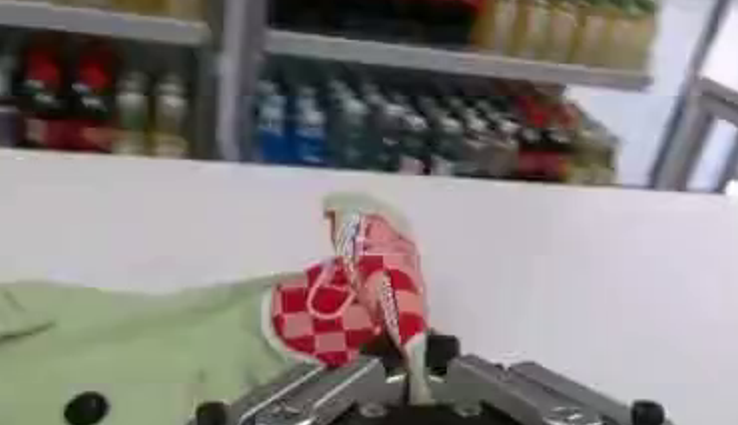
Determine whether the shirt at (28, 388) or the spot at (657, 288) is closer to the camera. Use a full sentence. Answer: Out of the shirt at (28, 388) and the spot at (657, 288), closest to the camera is the shirt at (28, 388).
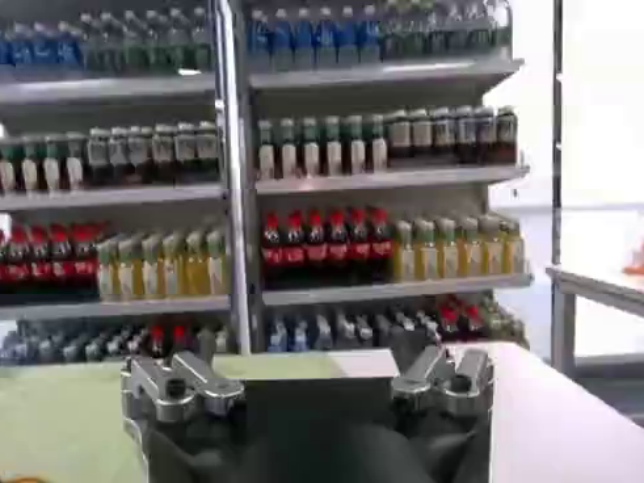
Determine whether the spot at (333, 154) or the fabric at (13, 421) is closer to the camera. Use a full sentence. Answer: Out of the spot at (333, 154) and the fabric at (13, 421), closest to the camera is the fabric at (13, 421).
